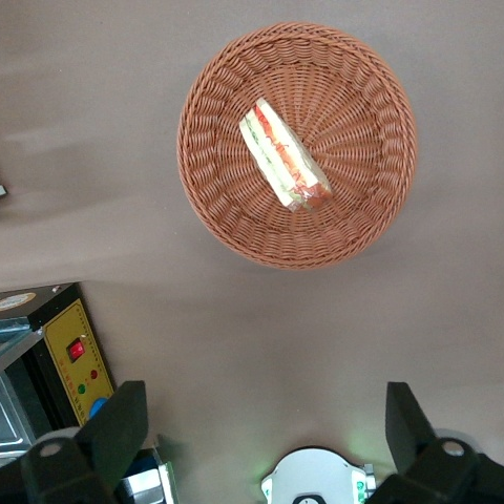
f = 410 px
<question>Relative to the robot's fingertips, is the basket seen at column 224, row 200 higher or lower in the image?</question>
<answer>higher</answer>
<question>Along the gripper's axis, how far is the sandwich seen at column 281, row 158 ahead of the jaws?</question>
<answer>roughly 31.4 centimetres</answer>
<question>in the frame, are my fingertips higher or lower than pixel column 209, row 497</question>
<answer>higher</answer>
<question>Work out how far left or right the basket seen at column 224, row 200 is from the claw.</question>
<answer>8.9 centimetres left</answer>
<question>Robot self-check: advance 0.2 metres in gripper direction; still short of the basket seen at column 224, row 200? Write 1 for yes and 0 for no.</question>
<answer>1</answer>
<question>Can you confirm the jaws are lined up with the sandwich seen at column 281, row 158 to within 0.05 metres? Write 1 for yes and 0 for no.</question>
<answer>0</answer>
